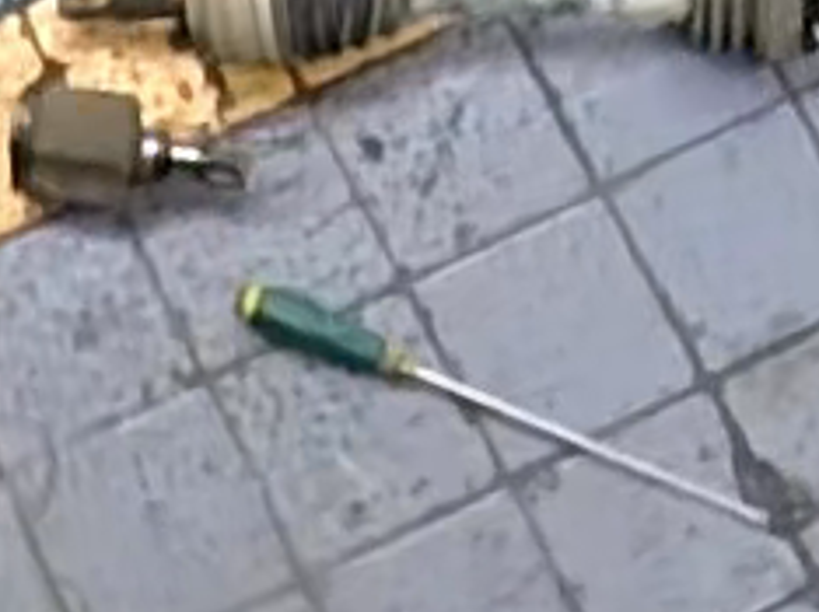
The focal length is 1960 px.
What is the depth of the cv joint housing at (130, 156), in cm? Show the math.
Edges: (8, 156), (241, 163)
True size ≈ 16.0 cm
Size in the image = sqrt((241 - 8)^2 + (163 - 156)^2) = 233 px
Depth = focal length * true size / size in the image = 1960 * 16.0 / 233 = 134.6 cm
